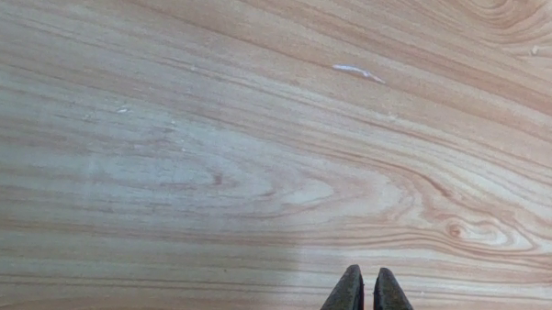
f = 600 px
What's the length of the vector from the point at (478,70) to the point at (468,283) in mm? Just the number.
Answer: 75
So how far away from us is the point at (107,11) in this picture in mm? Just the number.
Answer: 146
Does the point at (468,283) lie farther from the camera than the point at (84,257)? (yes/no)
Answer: yes
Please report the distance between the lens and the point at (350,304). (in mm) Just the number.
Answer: 116
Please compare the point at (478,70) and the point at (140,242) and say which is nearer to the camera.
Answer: point at (140,242)
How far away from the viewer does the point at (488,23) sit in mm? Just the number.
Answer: 204
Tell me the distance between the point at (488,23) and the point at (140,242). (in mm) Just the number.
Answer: 137
